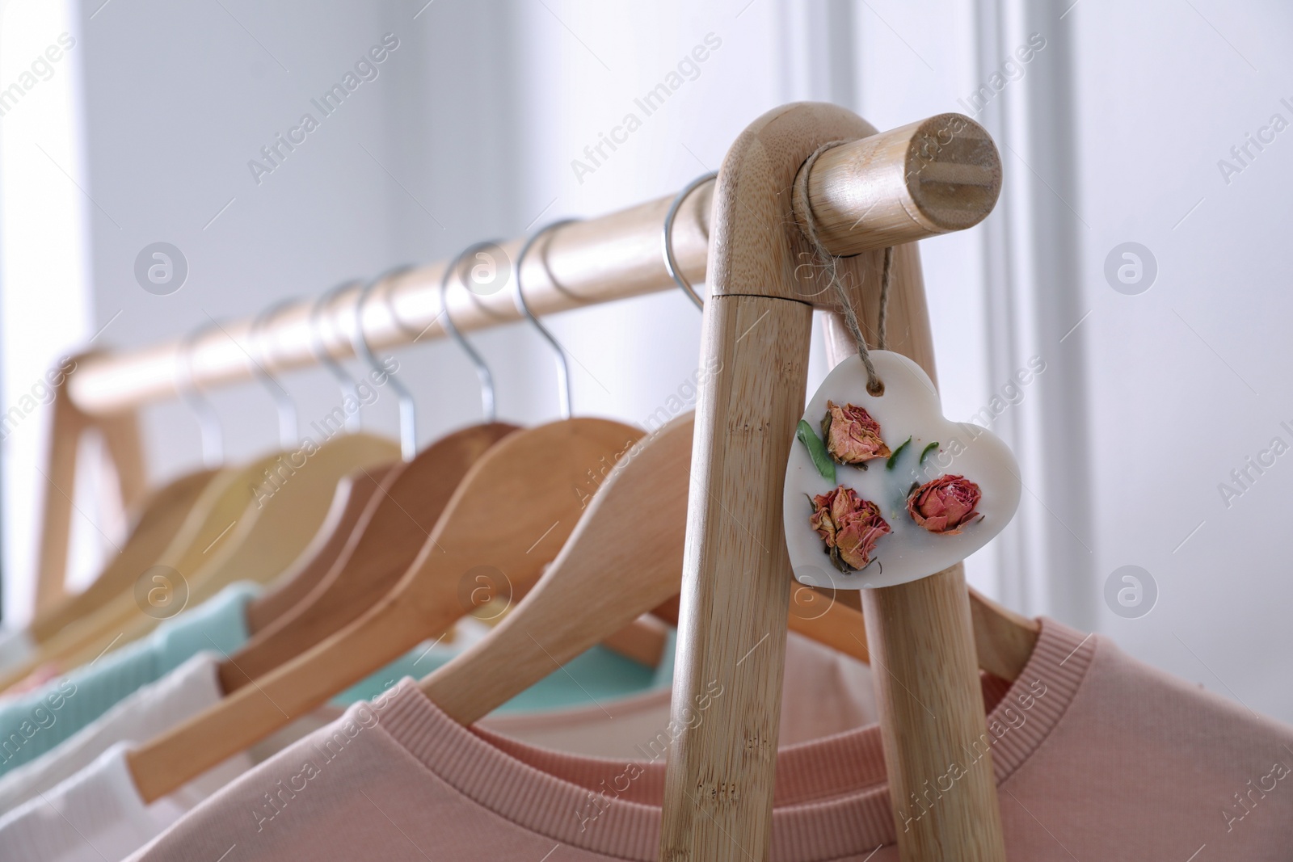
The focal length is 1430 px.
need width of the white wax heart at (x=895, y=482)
About 2.8 inches, judging by the image.
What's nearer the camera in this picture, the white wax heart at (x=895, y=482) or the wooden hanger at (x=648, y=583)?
The white wax heart is nearer.
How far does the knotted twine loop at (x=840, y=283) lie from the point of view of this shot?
Estimated at 18.6 inches.
